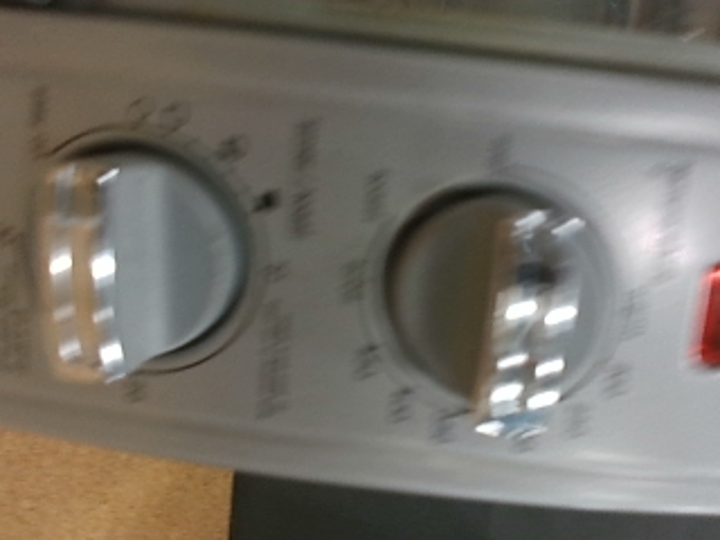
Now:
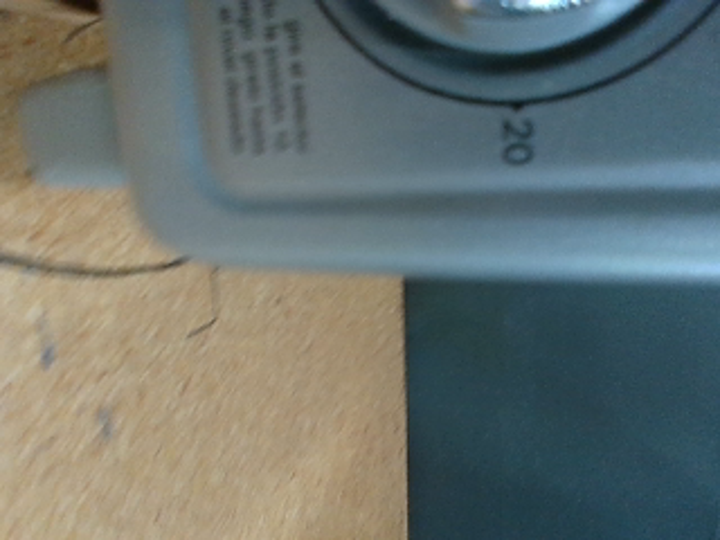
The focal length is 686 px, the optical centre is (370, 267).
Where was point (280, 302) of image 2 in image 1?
hidden
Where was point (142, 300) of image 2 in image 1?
out of view
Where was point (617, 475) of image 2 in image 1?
[406, 508]
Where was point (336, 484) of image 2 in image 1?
[149, 508]
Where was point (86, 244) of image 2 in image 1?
out of view
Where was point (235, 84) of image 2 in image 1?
out of view
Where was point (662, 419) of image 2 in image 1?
hidden
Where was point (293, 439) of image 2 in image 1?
[107, 471]
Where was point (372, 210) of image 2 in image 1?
[63, 408]
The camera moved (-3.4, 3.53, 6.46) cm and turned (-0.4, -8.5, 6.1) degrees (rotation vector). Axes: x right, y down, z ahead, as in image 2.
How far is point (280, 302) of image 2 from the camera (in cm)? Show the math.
Match in image 1: hidden, so can't triangulate
Depth ≈ 27.7 cm
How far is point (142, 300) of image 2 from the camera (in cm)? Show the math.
Match in image 1: out of view, so can't triangulate
Depth ≈ 19.4 cm
